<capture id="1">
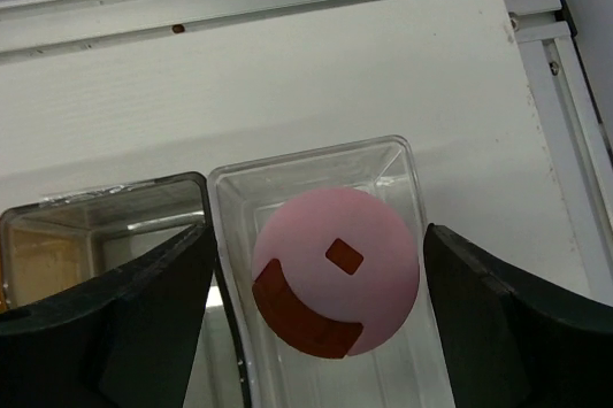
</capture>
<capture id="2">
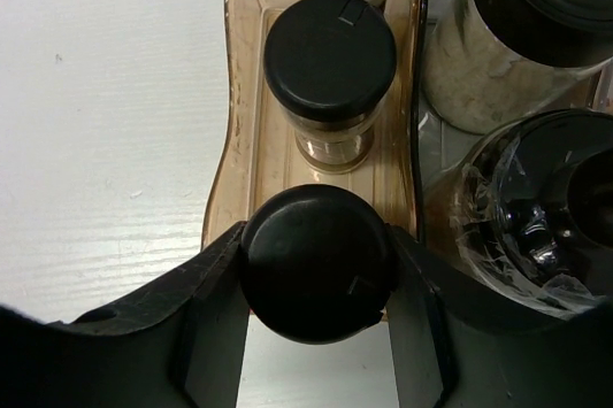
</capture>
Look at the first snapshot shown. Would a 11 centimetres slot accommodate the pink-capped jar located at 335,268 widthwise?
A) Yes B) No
A)
